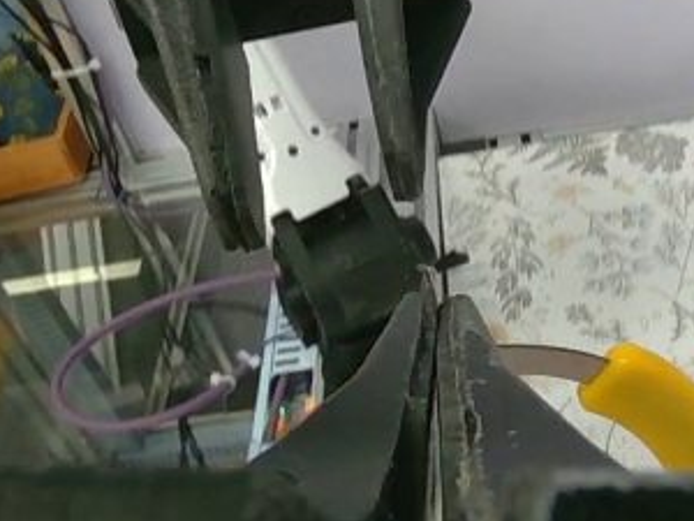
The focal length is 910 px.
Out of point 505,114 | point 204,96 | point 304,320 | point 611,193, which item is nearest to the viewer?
point 204,96

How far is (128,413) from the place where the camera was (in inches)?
25.44

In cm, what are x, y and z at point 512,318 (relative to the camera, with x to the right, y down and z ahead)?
(11.5, 3.9, 62.2)

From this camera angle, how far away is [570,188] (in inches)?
27.73

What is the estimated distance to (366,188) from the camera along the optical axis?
51.4cm

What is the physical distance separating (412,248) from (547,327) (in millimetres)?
149

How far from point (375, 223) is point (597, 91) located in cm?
39.0

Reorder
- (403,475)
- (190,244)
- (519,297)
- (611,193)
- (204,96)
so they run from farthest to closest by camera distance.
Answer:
(190,244) → (611,193) → (519,297) → (204,96) → (403,475)

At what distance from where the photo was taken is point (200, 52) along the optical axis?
15.5 centimetres

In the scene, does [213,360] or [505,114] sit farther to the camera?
[505,114]

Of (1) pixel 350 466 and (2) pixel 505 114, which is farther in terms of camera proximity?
(2) pixel 505 114

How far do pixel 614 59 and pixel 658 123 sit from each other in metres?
0.08

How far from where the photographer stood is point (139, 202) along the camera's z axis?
2.734ft

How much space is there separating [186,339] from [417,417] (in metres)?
0.60

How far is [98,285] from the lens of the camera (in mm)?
754

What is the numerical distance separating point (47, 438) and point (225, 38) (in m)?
0.53

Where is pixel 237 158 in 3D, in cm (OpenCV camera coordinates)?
(-1.9, -1.8, 15.9)

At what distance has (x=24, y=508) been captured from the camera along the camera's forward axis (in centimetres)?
3.6

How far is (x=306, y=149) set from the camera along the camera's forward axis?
51.2cm

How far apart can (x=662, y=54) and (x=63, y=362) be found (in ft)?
1.82

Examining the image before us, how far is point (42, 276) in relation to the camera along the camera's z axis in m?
0.78

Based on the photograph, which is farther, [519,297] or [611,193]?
[611,193]

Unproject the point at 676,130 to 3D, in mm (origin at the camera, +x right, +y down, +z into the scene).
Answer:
(274, -108, 724)
